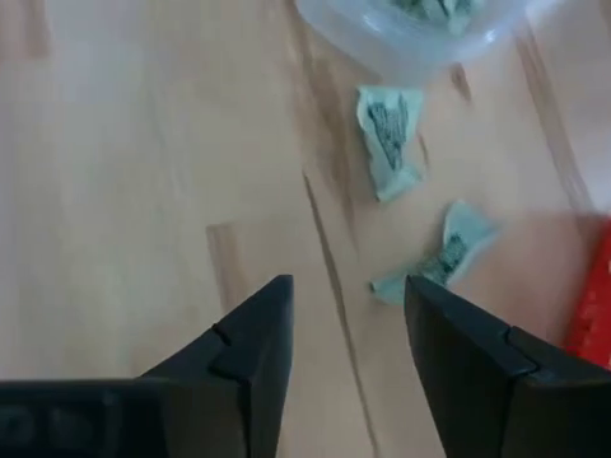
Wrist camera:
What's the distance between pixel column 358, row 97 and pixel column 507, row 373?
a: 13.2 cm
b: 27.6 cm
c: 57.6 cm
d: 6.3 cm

a

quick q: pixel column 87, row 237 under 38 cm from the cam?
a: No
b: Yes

b

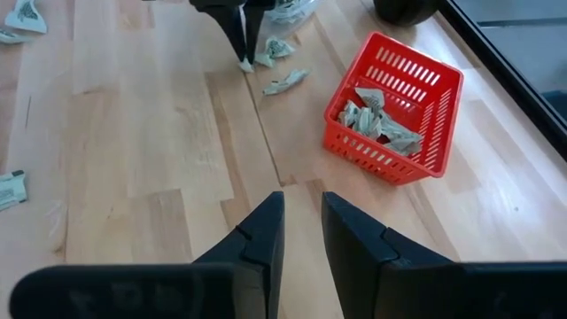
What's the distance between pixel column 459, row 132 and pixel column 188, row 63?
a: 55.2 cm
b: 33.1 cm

b

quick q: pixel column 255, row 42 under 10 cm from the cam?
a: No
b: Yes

a

